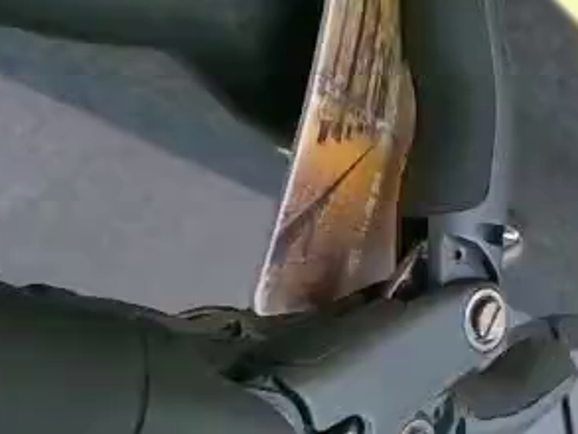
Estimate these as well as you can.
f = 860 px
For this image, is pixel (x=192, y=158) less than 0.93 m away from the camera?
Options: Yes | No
No

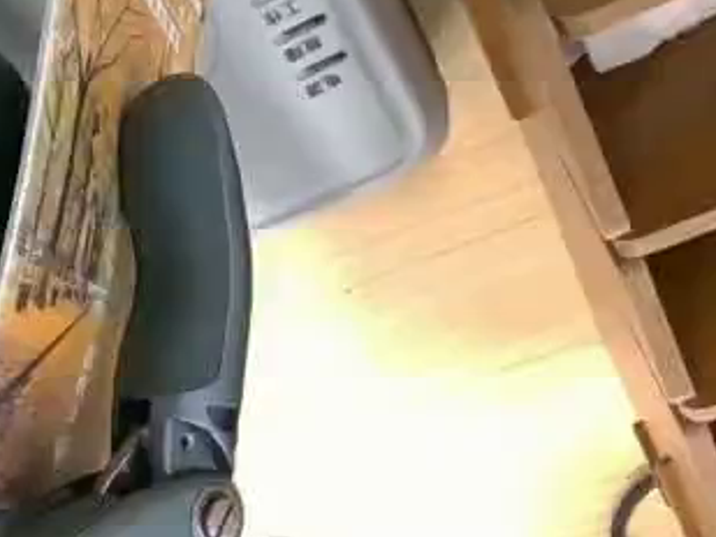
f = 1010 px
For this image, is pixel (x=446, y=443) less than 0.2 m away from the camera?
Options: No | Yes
No

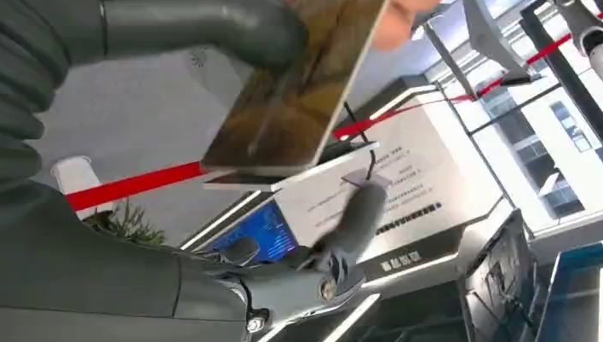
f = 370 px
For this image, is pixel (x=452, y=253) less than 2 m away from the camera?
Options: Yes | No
No

